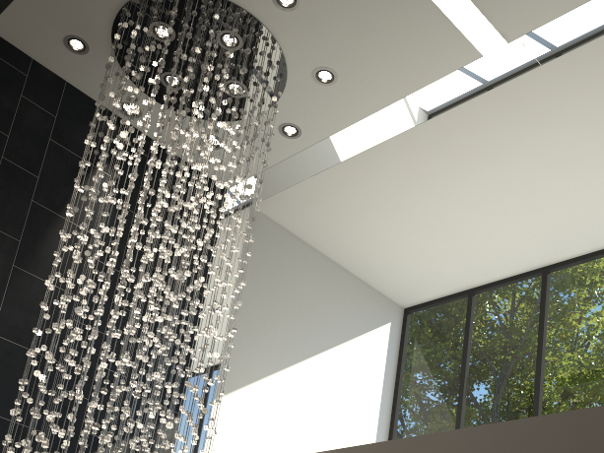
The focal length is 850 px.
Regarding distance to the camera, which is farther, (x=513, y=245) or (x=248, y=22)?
(x=513, y=245)

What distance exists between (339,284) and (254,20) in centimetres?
325

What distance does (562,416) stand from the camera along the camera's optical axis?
15.4ft

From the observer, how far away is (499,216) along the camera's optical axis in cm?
784

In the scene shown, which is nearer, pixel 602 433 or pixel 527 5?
pixel 602 433

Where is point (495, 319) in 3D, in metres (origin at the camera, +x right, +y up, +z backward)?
(1.94, -0.92, -8.55)

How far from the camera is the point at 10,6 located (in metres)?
6.70

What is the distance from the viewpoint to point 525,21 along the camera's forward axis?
19.8ft

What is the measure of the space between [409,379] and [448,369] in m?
0.52

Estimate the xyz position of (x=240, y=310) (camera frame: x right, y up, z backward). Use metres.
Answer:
(-0.56, -0.76, -7.82)

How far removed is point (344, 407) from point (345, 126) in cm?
283

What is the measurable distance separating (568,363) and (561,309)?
1.94ft

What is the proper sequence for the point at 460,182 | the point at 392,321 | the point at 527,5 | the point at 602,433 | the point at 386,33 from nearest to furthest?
the point at 602,433, the point at 527,5, the point at 386,33, the point at 460,182, the point at 392,321

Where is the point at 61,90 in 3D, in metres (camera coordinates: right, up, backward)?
(-1.88, 1.02, -7.21)

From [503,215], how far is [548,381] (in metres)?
1.56

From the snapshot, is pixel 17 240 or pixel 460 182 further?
pixel 460 182

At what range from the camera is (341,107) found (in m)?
7.00

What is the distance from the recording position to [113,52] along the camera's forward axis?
6.91 meters

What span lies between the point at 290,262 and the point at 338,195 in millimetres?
908

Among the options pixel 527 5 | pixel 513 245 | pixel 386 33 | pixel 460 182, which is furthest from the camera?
pixel 513 245

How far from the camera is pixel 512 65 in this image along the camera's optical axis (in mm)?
6359

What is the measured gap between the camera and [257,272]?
8.12 meters

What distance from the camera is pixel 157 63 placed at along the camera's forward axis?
20.9 ft
